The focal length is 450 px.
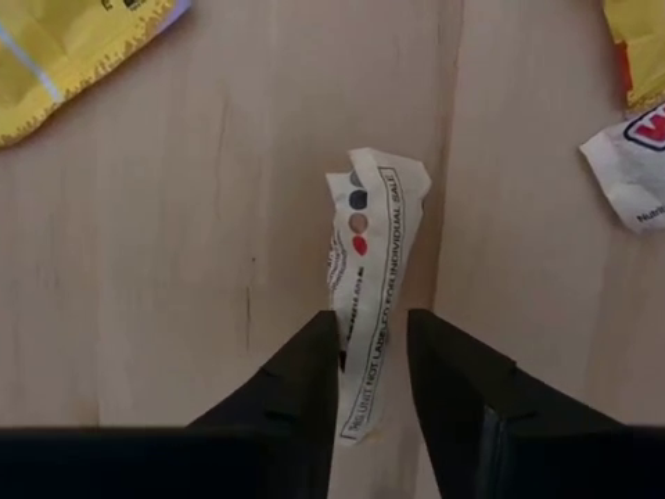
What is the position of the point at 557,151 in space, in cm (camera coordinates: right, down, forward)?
(5.9, -2.6, 11.9)

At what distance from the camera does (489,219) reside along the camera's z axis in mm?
121

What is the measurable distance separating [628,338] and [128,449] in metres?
0.138

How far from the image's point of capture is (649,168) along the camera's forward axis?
0.367 feet

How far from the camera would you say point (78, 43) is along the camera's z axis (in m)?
0.104

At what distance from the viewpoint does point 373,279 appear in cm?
9.8

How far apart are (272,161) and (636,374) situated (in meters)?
0.121

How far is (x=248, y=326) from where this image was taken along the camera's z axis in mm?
123

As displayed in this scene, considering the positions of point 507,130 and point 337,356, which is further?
point 507,130

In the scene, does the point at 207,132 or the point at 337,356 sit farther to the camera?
the point at 207,132

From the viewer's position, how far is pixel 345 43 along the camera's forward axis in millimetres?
113

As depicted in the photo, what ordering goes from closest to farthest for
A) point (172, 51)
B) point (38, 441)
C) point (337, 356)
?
point (38, 441)
point (337, 356)
point (172, 51)

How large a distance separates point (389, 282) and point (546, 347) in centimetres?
6.0

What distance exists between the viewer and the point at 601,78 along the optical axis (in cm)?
11.6

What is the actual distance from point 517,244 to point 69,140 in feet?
0.397

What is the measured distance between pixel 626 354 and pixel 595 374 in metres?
0.011

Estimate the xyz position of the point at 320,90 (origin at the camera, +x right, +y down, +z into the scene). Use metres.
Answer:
(-0.003, -0.040, 0.114)

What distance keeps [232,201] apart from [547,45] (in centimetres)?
9.0

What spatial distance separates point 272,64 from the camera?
113 mm

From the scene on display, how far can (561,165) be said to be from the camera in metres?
0.120

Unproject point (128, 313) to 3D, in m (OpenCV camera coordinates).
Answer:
(-0.056, 0.018, 0.121)

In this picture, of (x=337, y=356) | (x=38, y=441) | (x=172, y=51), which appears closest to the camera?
(x=38, y=441)
